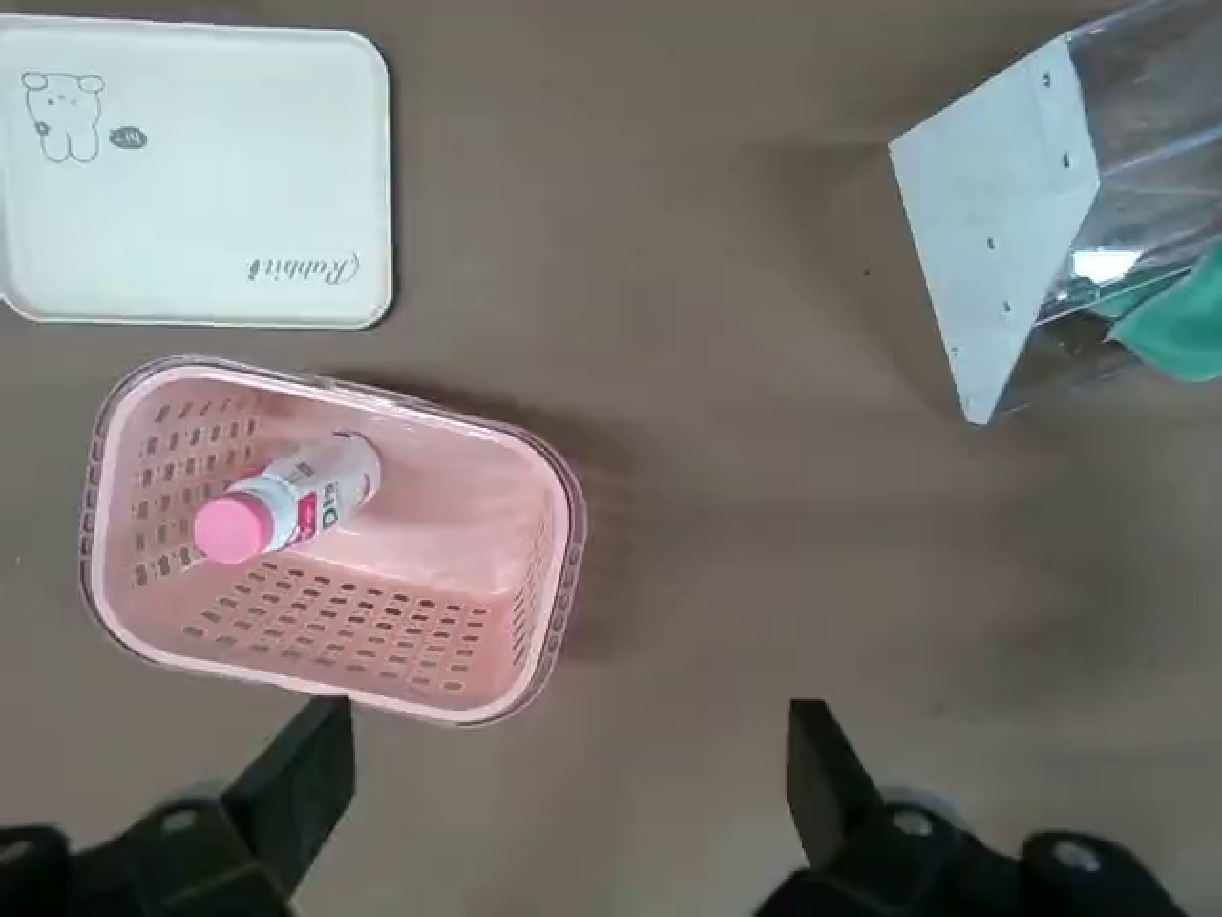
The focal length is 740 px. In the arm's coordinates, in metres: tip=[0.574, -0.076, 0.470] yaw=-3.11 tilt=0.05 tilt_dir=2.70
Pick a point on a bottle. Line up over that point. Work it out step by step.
Bottle: at (287, 501)
Spot straight below the gripper: (587, 445)
Error right in the image ~ -0.178 m
Error up in the image ~ -0.011 m
Image right, in the arm's axes = (cos(yaw), sin(yaw)) = (cos(-3.11), sin(-3.11)) = (-1.000, -0.032)
Image up, in the arm's axes = (-sin(yaw), cos(yaw)) = (0.032, -1.000)
Move = error right * image right + error up * image up = -0.178 * (-1.000, -0.032) + (-0.011) * (0.032, -1.000) = (0.178, 0.017) m
Target = tip + move = (0.574, -0.076) + (0.178, 0.017) = (0.752, -0.059) m
Length of the move = sqrt(0.178**2 + 0.017**2) = 0.179 m
Lined up to begin with (within 0.02 m)? 0.179 >= 0.02, so no
